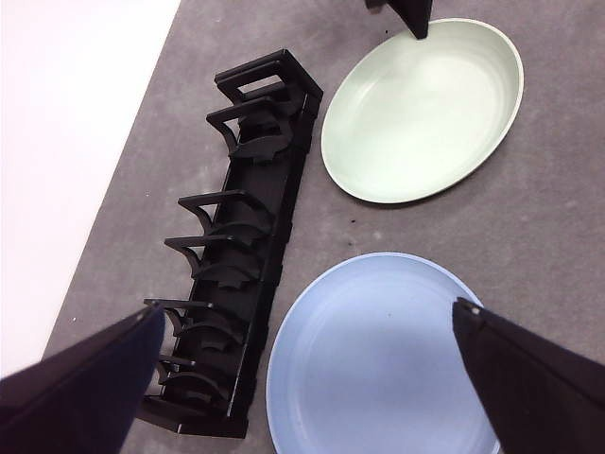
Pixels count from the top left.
What's farther from the viewpoint: pixel column 361, row 394 or pixel column 377, row 143? Answer in a sentence.
Answer:
Pixel column 377, row 143 is further away.
Which is at a greater distance from the camera, pixel column 418, row 27 or pixel column 417, row 404? Answer in a sentence.
Answer:
It would be pixel column 418, row 27.
Where along the depth axis is pixel column 323, row 411, counting from the camera, in cm? Answer in a sentence.
Answer:
It's about 36.2 cm away.
what is distance of pixel column 472, row 91 to the camera
Measure in cm. Tell me briefly.
Answer:
Somewhere near 40.8 cm.
